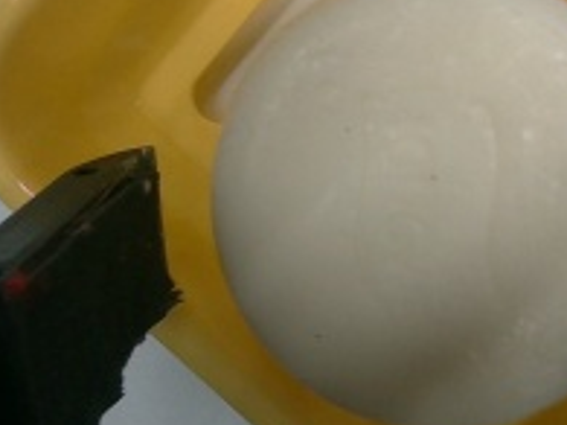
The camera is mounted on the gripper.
the round white soap at (449,199) vs the point at (53,97) nearer camera: the round white soap at (449,199)
true distance the point at (324,103) to the round white soap at (449,199): 0.8 inches
the point at (344,315) range from camera: 3.4 inches
distance camera to the point at (298,97): 3.3 inches
sensor-to-point at (428,379) distance: 3.3 inches
d(the point at (53,97), the point at (298,97)): 2.1 inches
